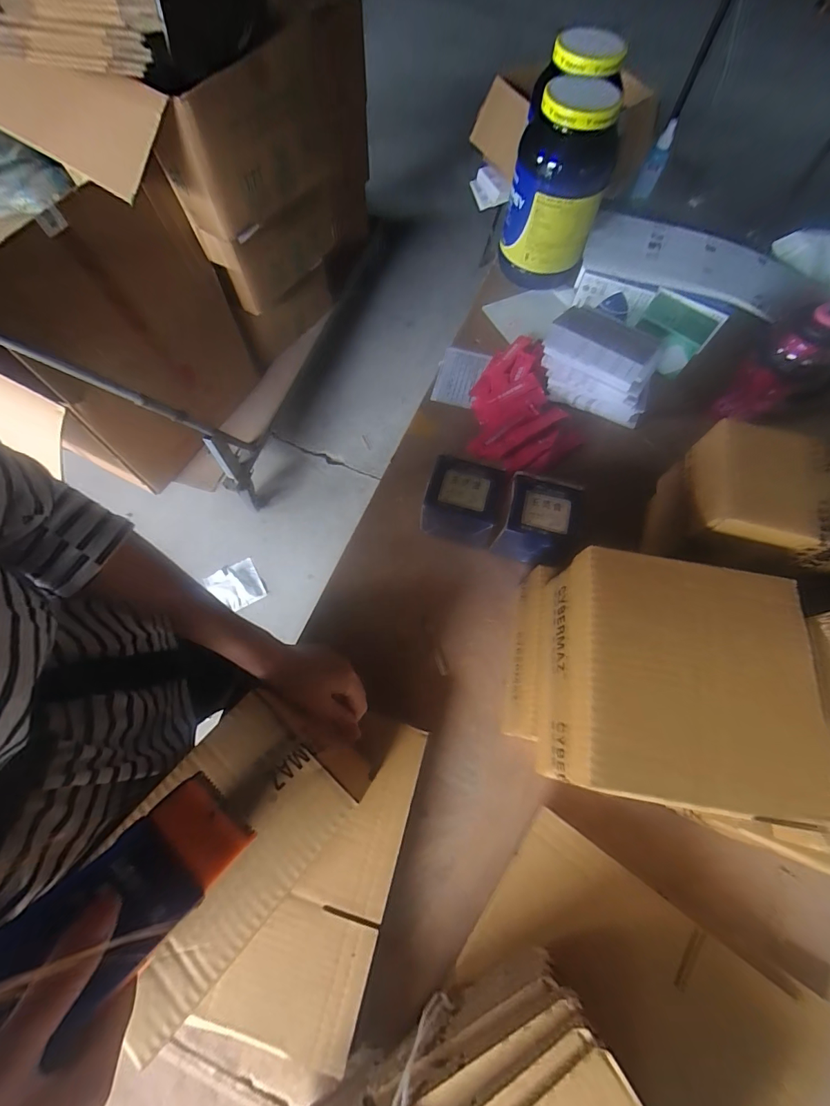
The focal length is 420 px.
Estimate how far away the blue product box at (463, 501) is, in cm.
63.8
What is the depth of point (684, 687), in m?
0.338
